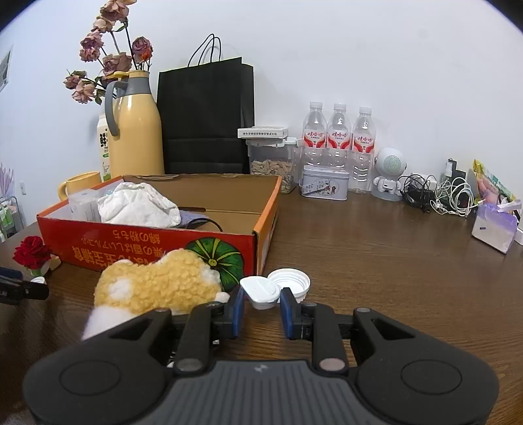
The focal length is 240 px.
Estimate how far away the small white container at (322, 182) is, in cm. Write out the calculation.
Actual span ≈ 10.2 cm
Opposite edges: (302, 180), (348, 185)
Span in the image = √((348 - 302)² + (185 - 180)²) = 46 px
Depth = focal length × actual span / span in the image = 240 × 10.2 / 46 = 53.2 cm
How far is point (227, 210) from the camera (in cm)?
43.0
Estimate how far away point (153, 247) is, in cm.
21.1
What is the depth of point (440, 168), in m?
0.540
